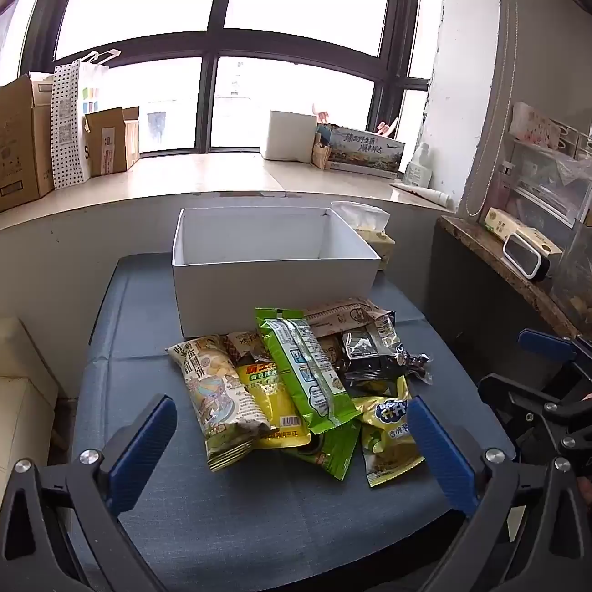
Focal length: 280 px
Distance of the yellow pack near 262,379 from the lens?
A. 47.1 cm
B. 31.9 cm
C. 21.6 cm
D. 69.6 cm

B.

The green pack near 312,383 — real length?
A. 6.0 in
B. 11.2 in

A.

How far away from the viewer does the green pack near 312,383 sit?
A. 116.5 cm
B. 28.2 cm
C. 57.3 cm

B.

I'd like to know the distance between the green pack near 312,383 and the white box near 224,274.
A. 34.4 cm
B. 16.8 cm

B.

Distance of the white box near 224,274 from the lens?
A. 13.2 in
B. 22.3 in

A.

